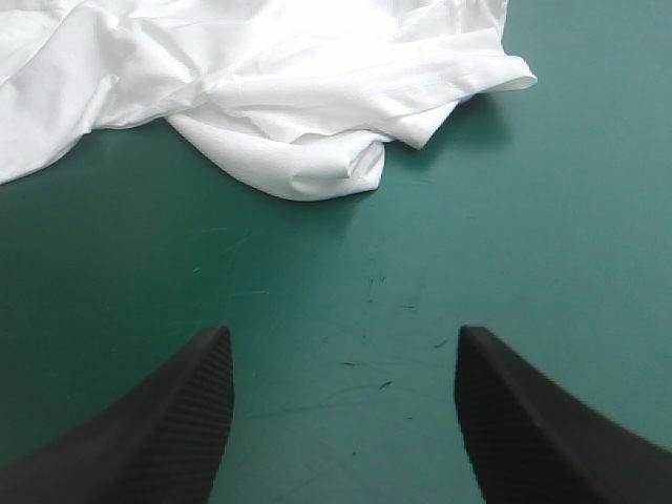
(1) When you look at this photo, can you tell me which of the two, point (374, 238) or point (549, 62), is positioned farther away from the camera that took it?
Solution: point (549, 62)
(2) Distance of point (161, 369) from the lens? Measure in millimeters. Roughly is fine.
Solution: about 98 mm
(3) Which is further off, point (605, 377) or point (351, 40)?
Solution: point (351, 40)
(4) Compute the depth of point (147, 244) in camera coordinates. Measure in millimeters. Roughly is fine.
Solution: about 276 mm
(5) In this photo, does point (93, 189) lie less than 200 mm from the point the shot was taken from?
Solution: no
